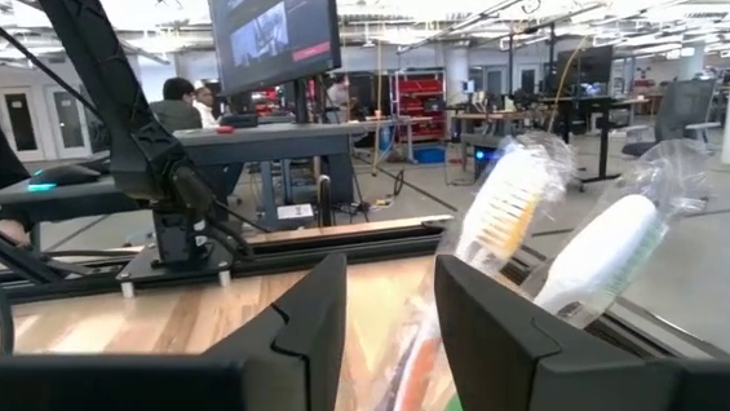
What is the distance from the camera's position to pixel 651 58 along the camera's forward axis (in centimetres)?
501.8

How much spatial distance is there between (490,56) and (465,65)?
0.32m

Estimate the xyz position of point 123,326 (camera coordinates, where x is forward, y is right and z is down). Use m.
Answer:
(0.396, -0.234, 0.117)

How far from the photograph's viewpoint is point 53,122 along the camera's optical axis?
183.57 inches

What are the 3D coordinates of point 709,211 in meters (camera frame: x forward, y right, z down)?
(3.638, 2.949, 0.049)

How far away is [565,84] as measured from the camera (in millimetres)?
4595

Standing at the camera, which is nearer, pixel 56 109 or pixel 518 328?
pixel 518 328

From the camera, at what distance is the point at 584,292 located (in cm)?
10.7

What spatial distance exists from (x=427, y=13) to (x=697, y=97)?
2992 mm

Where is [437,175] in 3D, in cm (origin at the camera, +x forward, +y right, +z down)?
(565.6, 96.9, -40.9)

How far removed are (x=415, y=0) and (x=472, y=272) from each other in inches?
225.33

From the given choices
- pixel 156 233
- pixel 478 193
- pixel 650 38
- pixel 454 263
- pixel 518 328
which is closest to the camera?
pixel 518 328

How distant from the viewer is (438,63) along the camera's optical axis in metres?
5.46

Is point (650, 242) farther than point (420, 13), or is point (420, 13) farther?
point (420, 13)

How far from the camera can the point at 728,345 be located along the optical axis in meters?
1.84

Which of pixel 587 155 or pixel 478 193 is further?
pixel 587 155

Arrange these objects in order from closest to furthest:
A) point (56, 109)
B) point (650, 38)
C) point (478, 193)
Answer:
1. point (478, 193)
2. point (56, 109)
3. point (650, 38)

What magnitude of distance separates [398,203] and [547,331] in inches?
170.27

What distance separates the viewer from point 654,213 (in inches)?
4.07

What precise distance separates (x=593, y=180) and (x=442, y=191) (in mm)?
1671

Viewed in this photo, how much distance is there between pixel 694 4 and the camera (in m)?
4.97

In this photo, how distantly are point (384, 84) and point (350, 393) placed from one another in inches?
215.62

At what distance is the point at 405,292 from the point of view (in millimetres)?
445
